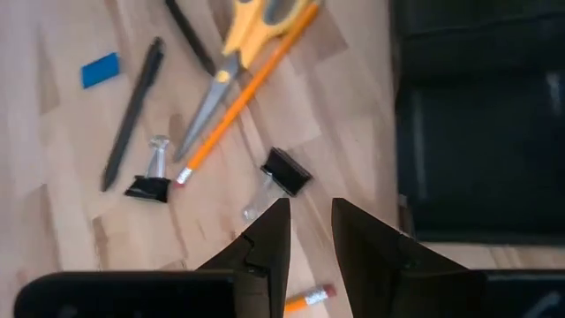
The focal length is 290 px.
[request] Quick one: lateral offset from the jaws to the organizer at (478, 115)? In centimeters, please. No need to be exact.
[reply] right by 10 cm
[request] Need depth of the organizer at (478, 115) from the camera. In centimeters, please. No need to be exact.
[reply] 17 cm
[request] Find how much the organizer at (478, 115) is above or below the end effector axis, per the wrist camera. In centimeters, please. No need to be exact.
[reply] up by 2 cm
